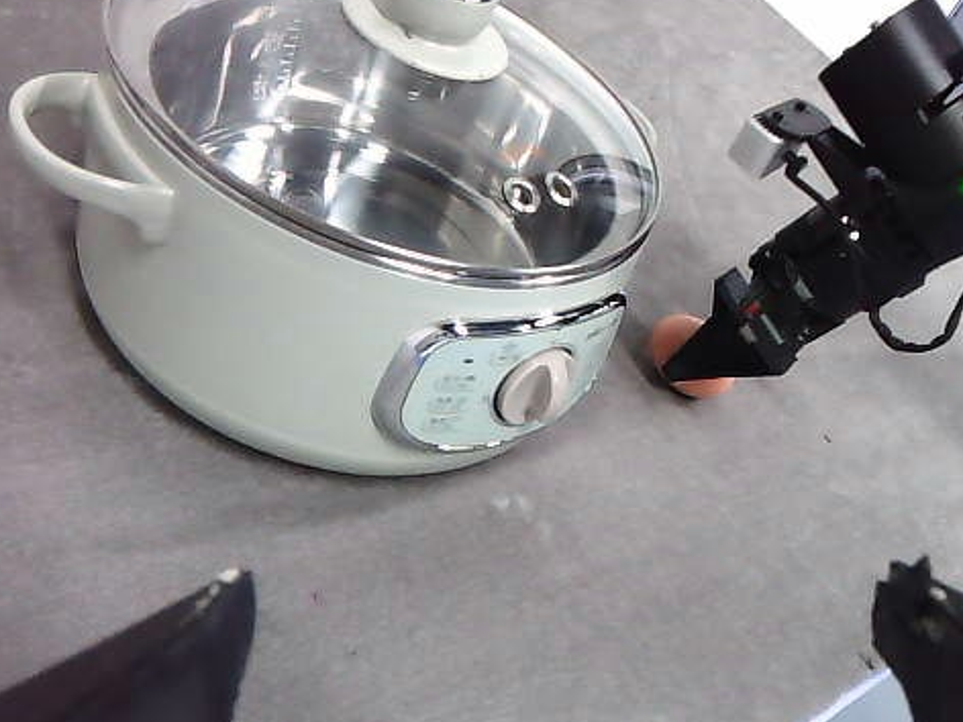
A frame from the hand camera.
Prompt: Quick check: fingertips to the pot seen at (x=272, y=329), along the approach axis, how far?
Response: 0.219 metres or so.

Prompt: What's the sideways correction so the jaws line up with the pot seen at (x=272, y=329)?
Response: About 0.111 metres to the left.

Prompt: Determine whether the egg seen at (x=678, y=337) is within 0.24 metres of the end-effector fingertips. Return a boolean.
Response: False

